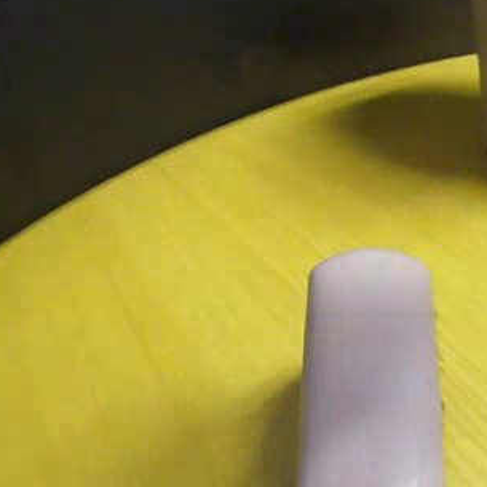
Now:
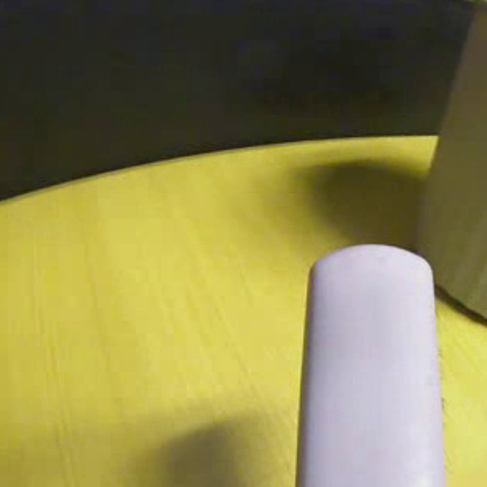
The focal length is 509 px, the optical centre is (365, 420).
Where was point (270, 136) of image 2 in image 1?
[279, 95]
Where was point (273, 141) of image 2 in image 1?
[285, 99]
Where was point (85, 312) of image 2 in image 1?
[138, 341]
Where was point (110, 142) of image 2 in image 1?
[94, 142]
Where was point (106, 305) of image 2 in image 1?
[163, 325]
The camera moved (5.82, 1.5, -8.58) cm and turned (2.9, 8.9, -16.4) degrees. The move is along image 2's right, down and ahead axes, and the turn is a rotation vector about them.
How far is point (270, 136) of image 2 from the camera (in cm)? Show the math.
Same point in image 1: (279, 95)
Lens distortion: too large to triangulate
Depth: about 41.8 cm
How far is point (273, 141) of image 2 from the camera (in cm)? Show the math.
Same point in image 1: (285, 99)
Lens distortion: too large to triangulate
Depth: about 42.8 cm
